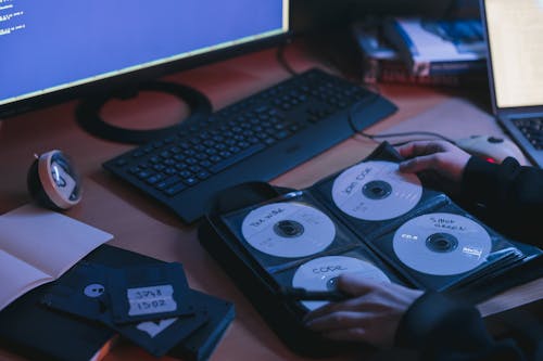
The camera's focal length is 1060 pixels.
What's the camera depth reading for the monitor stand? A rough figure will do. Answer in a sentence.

Looking through the camera, the monitor stand is about 1.5 m away.

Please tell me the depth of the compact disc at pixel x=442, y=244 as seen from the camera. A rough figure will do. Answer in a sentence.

The estimated depth of the compact disc at pixel x=442, y=244 from the camera is 1.3 m.

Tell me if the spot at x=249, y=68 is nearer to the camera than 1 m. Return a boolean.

False

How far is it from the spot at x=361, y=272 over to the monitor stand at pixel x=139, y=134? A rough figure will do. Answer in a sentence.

Between the spot at x=361, y=272 and the monitor stand at pixel x=139, y=134, the distance is 0.4 m.

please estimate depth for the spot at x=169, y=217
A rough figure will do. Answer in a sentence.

In camera coordinates, the spot at x=169, y=217 has a depth of 1.4 m.

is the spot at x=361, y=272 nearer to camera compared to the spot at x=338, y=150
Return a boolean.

True

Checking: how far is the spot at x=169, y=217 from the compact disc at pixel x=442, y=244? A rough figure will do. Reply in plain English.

Straight-line distance, the spot at x=169, y=217 to the compact disc at pixel x=442, y=244: 0.4 m.

